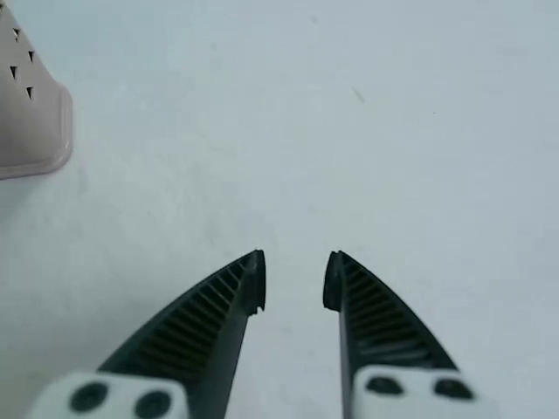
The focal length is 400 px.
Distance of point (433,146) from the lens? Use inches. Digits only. 10.7
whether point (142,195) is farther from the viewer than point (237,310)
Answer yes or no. yes
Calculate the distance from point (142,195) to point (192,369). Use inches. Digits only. 7.1
